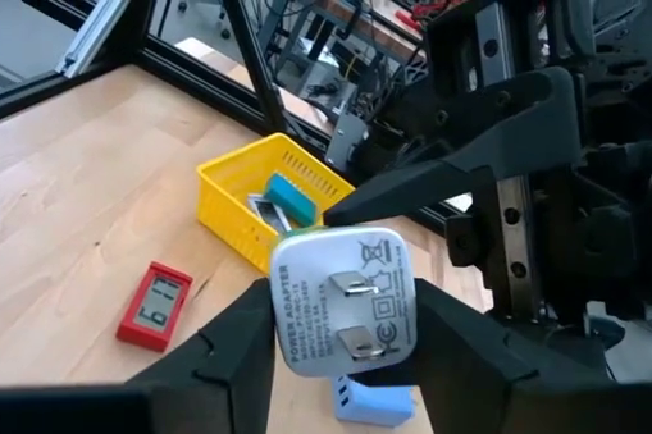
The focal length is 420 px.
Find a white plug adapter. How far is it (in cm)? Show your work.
Pixel: (341, 275)
Opposite edges: (334, 229), (355, 371)
Size in the image = √((355 - 334)² + (371 - 229)²) = 144 px
Real size ≈ 3.3 cm
Depth = focal length · real size / size in the image = 420 · 3.3 / 144 = 9.6 cm
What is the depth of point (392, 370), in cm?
11.1
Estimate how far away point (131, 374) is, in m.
0.27
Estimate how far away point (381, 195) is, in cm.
11.4
